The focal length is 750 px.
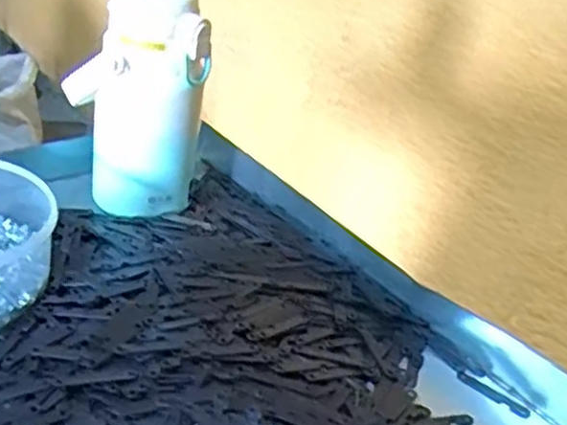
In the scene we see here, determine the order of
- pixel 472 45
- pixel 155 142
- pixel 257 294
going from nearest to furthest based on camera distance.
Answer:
pixel 257 294 → pixel 155 142 → pixel 472 45

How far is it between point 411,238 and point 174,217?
1011mm

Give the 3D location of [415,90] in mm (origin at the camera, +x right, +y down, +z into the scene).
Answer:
(260, -242, 1510)

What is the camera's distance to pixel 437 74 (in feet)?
4.79

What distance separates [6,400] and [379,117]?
49.68 inches

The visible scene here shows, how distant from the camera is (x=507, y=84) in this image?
1.33m

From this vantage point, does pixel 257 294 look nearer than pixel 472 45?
Yes

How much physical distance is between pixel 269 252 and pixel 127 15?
22.0cm

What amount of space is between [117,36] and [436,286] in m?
1.13

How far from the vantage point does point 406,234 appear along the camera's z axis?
1.59m

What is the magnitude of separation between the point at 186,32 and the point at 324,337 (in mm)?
254

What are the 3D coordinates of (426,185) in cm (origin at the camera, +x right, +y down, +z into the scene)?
(28.6, -5.5, 152.8)

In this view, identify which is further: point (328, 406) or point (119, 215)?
point (119, 215)

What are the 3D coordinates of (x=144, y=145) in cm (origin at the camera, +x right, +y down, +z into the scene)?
(-11.6, -5.6, 61.7)

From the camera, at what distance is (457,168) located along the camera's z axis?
146.3 centimetres

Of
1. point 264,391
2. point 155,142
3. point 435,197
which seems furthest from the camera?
point 435,197

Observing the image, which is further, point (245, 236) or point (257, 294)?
point (245, 236)

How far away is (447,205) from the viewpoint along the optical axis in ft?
4.94

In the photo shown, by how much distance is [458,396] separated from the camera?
0.52 meters

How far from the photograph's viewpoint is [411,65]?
59.02 inches

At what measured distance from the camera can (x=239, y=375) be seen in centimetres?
48.2

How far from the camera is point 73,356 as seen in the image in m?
0.48

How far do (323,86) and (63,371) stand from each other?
1.41 metres
